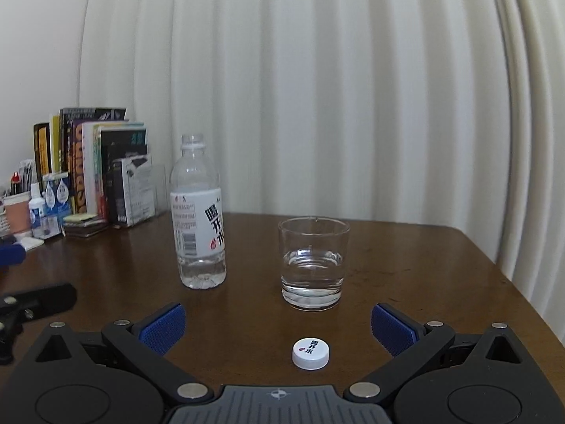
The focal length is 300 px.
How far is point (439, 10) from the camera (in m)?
0.464
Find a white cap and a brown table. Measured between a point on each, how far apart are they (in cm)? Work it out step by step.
White cap: pixel (311, 353), depth ~ 20.9 cm
Brown table: pixel (419, 270), depth ~ 36.8 cm
Offset across the image ~ 17.1 cm
Depth offset = 36.8 - 20.9 = 15.9 cm
Distance = sqrt(offset across the image**2 + depth offset**2) = sqrt(17.1**2 + 15.9**2) = 23.3 cm
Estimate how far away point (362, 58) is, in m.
0.571
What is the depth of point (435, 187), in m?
0.601
